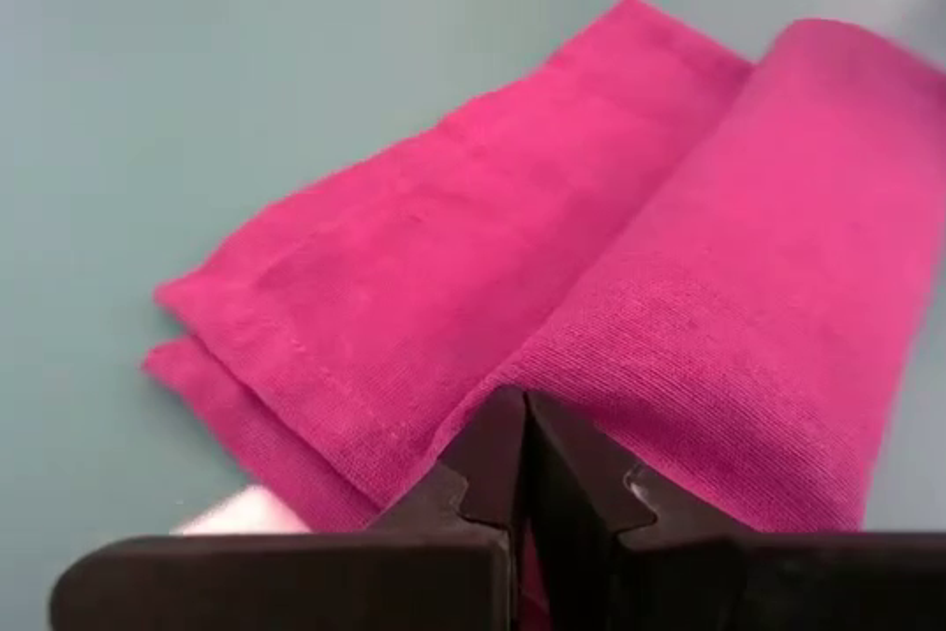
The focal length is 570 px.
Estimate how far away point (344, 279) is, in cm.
13.9
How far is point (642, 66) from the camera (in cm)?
19.6
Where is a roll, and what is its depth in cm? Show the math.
Position in the image: (783, 244)
Opposite edges: (201, 265), (935, 262)
Size in the image = sqrt((935 - 201)^2 + (265 - 262)^2) = 734 px
Real size: about 18.4 cm
Depth = focal length * real size / size in the image = 570 * 18.4 / 734 = 14.3 cm
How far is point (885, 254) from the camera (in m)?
0.141
